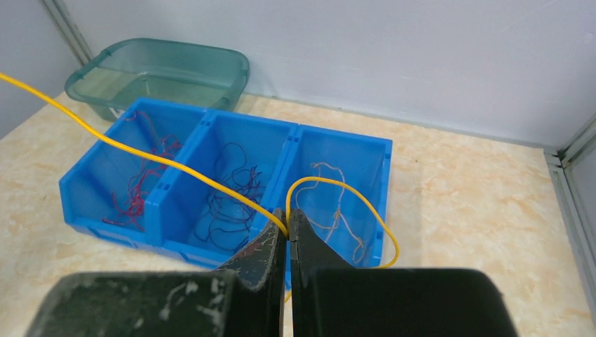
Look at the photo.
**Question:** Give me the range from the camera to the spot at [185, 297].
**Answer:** That's 3.2 cm.

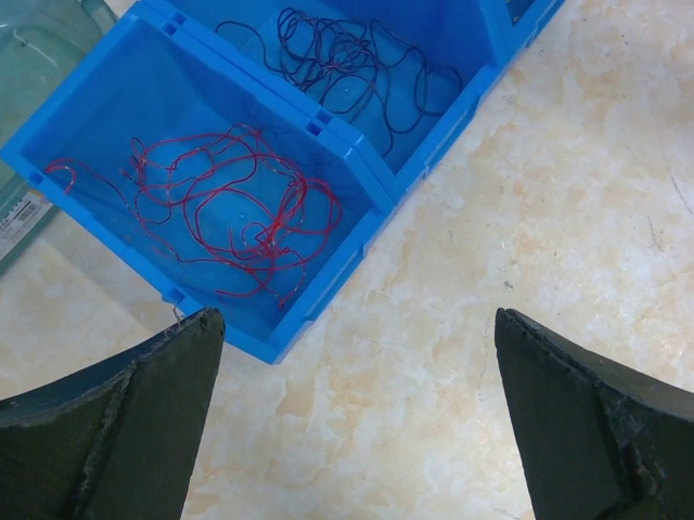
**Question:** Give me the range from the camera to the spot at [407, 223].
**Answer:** That's 41.0 cm.

